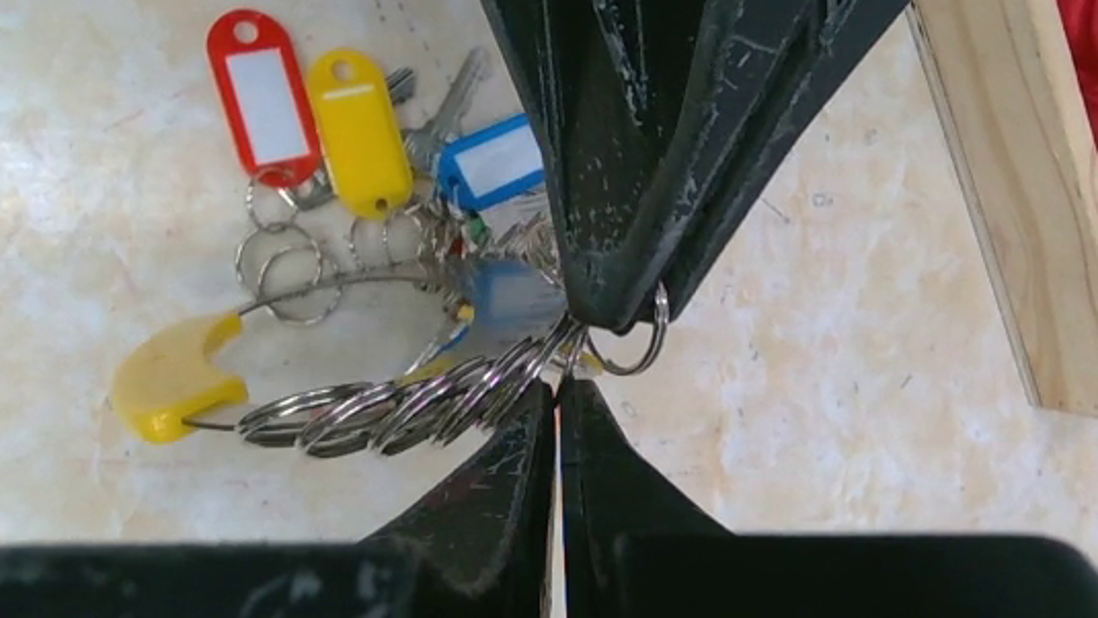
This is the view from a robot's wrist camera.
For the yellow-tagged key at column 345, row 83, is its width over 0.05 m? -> no
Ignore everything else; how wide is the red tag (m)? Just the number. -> 0.02
